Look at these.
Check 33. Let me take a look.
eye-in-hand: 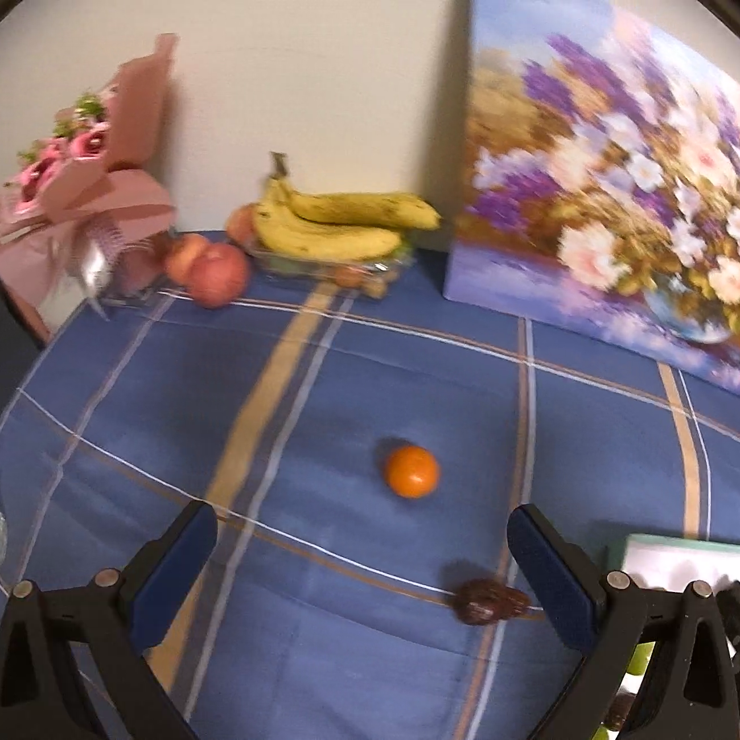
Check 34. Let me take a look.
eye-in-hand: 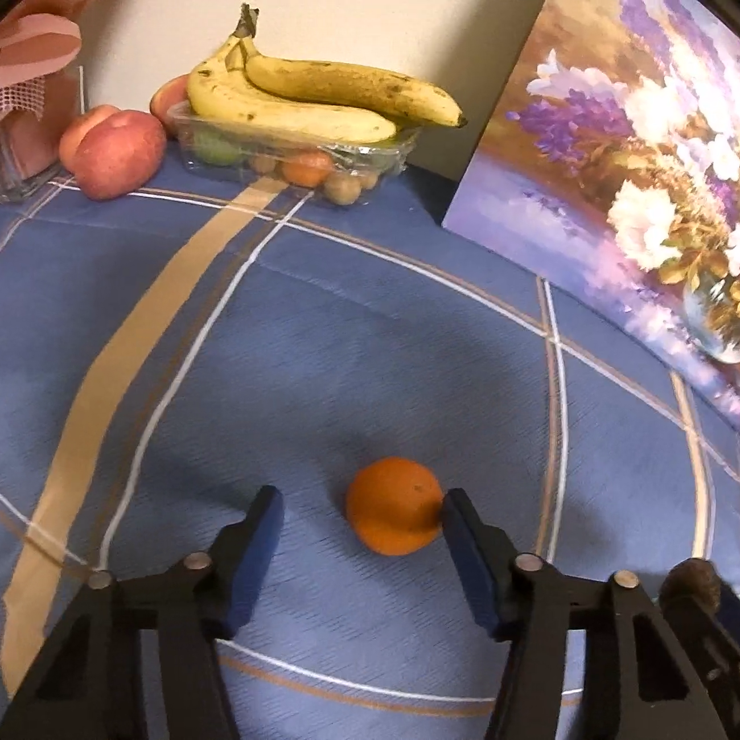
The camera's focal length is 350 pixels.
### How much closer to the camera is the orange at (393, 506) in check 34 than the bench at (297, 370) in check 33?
0.200 m

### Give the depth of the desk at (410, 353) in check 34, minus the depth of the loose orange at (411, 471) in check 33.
-0.059 m

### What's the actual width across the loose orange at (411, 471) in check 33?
0.038 m

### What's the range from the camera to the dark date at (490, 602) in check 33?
0.185 m

